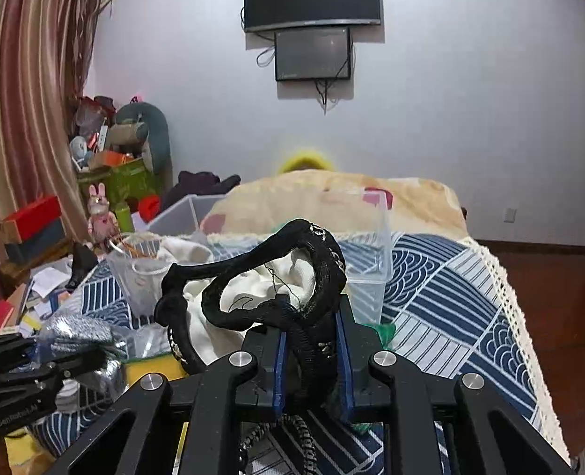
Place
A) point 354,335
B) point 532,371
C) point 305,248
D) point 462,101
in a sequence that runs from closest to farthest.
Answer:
point 354,335
point 305,248
point 532,371
point 462,101

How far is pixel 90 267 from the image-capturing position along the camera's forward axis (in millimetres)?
673

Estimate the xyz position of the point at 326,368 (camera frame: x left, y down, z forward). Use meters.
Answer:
(-0.012, 0.048, 0.098)

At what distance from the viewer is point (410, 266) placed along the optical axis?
0.270 metres

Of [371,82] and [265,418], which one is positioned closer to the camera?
[265,418]

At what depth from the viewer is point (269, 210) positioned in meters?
0.756

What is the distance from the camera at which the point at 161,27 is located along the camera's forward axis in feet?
4.482

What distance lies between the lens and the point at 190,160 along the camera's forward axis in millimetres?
1742

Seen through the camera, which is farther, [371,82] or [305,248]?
[371,82]

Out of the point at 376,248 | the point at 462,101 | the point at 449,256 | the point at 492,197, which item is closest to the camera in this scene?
the point at 449,256

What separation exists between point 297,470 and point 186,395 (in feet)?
0.371

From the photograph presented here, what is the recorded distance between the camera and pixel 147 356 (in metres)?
0.218

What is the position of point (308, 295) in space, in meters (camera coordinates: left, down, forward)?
(-0.006, 0.024, 0.117)

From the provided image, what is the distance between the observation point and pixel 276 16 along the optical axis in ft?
3.909

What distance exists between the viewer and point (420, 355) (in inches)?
7.42

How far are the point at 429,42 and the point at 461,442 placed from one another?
5.413 ft

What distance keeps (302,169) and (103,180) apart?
3.765 ft

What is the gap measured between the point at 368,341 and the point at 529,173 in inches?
73.13

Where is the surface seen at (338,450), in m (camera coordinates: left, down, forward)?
(-0.026, 0.129, 0.138)

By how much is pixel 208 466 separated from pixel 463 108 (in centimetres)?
167.5

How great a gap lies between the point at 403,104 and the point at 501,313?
4.612 ft

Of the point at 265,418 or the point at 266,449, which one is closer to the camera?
the point at 265,418

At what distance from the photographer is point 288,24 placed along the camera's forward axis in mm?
1202
